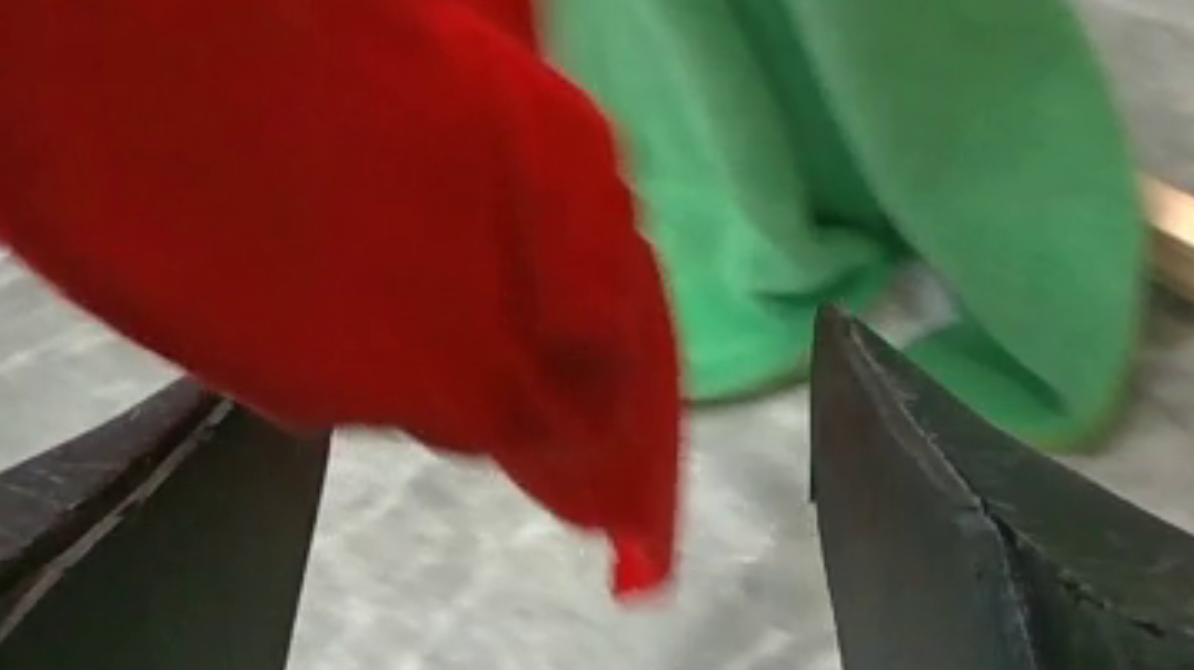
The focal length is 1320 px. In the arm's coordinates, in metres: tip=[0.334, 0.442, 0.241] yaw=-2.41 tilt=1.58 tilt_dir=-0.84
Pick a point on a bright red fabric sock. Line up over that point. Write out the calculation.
Bright red fabric sock: pixel (288, 128)
Where the gripper would land: (562, 346)
Offset right in the picture ≈ 0.005 m, ignoring height (the point only appears left of the landing spot because of the viewpoint)
Offset up in the picture ≈ -0.020 m, ignoring height (the point only appears above the landing spot because of the viewpoint)
Picture right, in the arm's axes = (cos(yaw), sin(yaw)) = (cos(-2.41), sin(-2.41)) = (-0.744, -0.668)
Picture up, in the arm's axes = (-sin(yaw), cos(yaw)) = (0.668, -0.744)
Move = offset right * picture right + offset up * picture up = 0.005 * (-0.744, -0.668) + (-0.020) * (0.668, -0.744) = (-0.017, 0.012) m
New position = tip + move = (0.334, 0.442) + (-0.017, 0.012) = (0.317, 0.454) m
Distance to move = sqrt((-0.017)^2 + 0.012^2) = 0.021 m
Lined up to begin with (within 0.02 m)? 0.021 >= 0.02, so no
